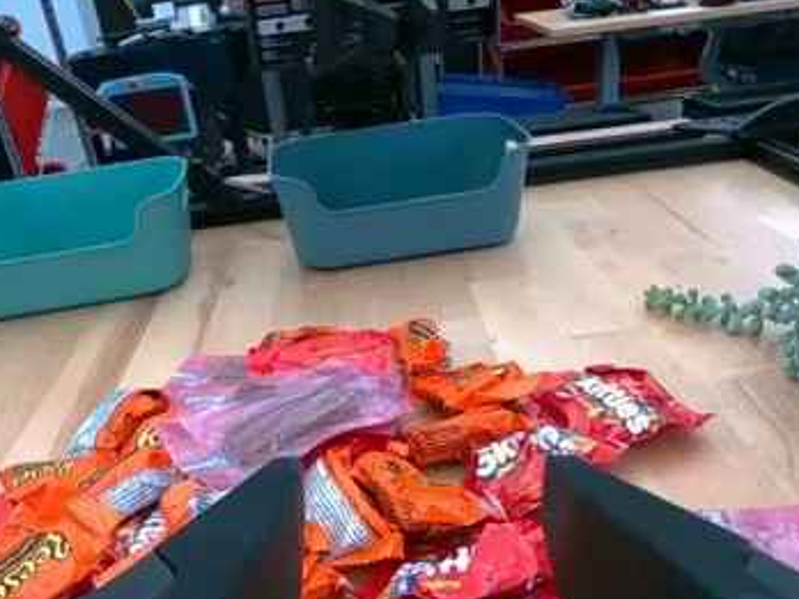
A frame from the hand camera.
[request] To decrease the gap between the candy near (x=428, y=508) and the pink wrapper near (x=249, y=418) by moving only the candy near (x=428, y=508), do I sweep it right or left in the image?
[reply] Left.
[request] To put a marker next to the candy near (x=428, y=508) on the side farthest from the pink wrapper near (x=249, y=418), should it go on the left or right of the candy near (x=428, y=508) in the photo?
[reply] Right.
